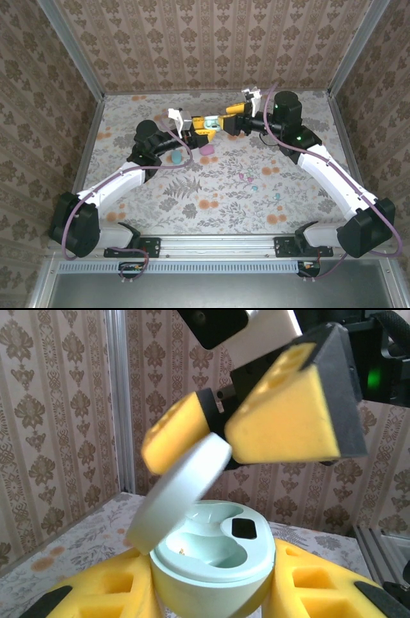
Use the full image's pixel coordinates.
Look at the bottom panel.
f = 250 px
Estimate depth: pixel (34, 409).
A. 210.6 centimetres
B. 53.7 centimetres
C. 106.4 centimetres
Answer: B.
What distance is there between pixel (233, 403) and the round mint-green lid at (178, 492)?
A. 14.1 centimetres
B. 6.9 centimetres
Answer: A.
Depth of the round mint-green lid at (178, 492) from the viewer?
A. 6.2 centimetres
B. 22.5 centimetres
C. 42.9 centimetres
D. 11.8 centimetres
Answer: A.
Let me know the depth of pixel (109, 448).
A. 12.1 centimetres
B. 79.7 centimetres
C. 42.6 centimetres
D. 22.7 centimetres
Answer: B.
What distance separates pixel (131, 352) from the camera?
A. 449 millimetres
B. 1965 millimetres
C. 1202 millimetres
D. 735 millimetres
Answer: D.
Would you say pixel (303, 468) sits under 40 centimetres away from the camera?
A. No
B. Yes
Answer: A.
